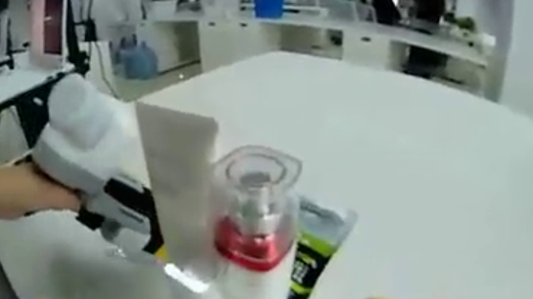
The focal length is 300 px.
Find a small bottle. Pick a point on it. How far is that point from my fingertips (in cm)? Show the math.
Where the fingertips would meet: at (252, 294), depth ≈ 12.8 cm
Small bottle: at (254, 180), depth ≈ 13.6 cm
Ahead = object depth − fingertip depth = 13.6 − 12.8 = 0.8 cm
Right of the fingertips ≈ 0.1 cm
Down from the fingertips ≈ -5.1 cm
Distance = √(ahead² + right² + down²) = √(0.8² + 0.1² + (-5.1)²) = 5.2 cm
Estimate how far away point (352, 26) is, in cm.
225.7
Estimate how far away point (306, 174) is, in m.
0.417
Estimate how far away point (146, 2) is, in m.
3.469
